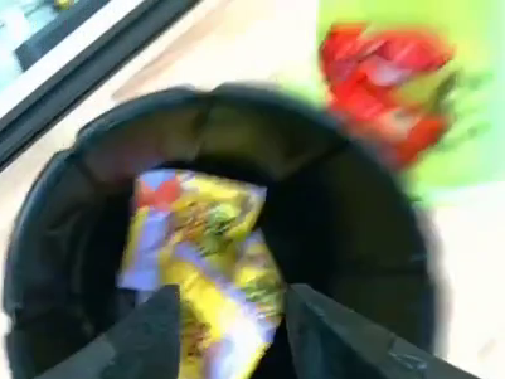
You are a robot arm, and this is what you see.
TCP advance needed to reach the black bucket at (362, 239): 9.4 centimeters
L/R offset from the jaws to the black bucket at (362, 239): Right: 7.2 centimeters
